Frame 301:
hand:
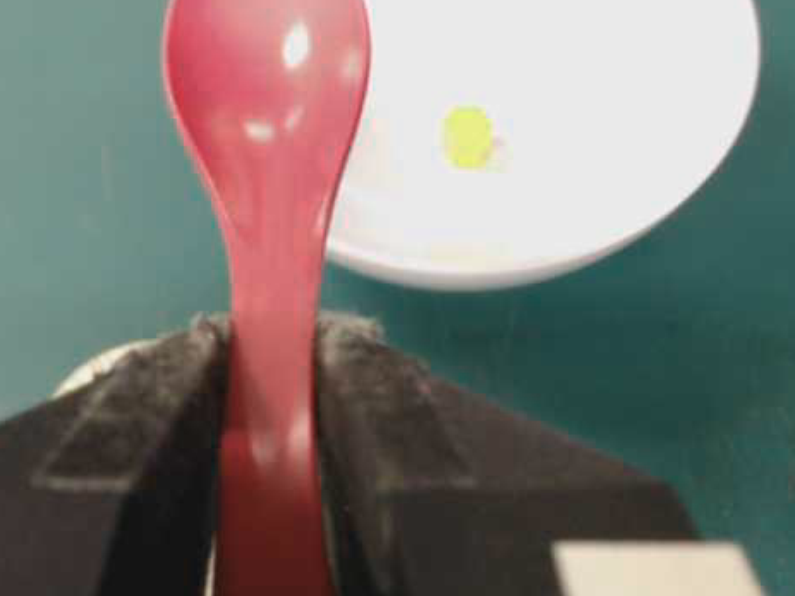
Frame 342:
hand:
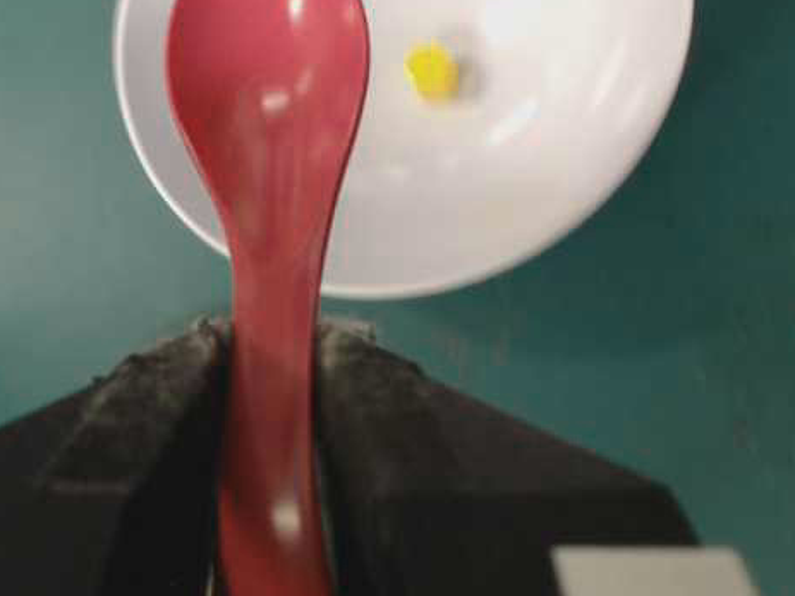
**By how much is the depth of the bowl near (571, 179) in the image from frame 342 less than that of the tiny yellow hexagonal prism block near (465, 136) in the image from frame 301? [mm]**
44 mm

